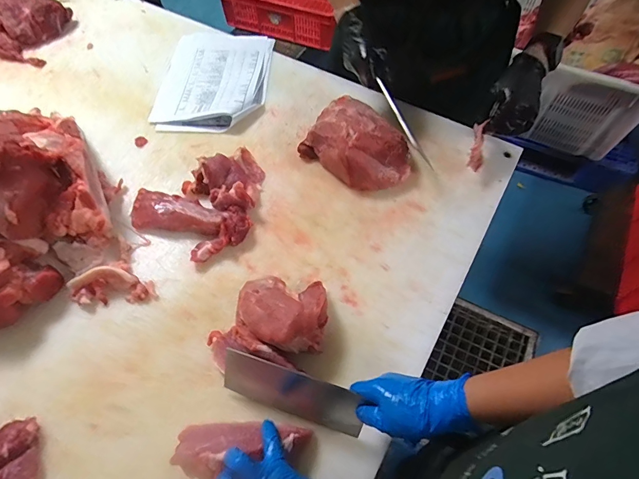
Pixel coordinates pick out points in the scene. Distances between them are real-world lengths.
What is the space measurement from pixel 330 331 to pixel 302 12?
1.48m

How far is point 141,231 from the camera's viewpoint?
0.66 meters

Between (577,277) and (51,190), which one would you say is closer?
(51,190)

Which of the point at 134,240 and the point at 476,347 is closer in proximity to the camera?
the point at 134,240

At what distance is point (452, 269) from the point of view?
2.057 feet

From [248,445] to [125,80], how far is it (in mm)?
762

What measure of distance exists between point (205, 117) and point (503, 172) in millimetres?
572

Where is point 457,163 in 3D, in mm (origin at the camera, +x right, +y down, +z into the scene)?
(252, -139, 720)

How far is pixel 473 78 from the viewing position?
74.7 cm

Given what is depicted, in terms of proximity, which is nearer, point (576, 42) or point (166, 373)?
point (166, 373)

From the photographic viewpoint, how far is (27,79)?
83.2cm

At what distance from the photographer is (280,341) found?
0.51m

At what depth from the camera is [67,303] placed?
601 mm

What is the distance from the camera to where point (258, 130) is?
779mm

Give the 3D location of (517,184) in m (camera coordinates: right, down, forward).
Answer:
(0.769, -0.215, 1.538)

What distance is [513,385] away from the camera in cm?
38.3

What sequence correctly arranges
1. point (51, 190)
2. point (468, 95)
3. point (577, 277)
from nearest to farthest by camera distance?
point (51, 190) → point (468, 95) → point (577, 277)

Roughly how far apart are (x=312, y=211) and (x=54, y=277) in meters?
0.41

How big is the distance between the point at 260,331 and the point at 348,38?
534mm

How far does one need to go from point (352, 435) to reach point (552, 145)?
1.29 m

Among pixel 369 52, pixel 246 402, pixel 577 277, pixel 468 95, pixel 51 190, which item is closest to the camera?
pixel 246 402

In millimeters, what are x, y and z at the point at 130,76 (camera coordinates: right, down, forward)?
(-402, -348, 842)
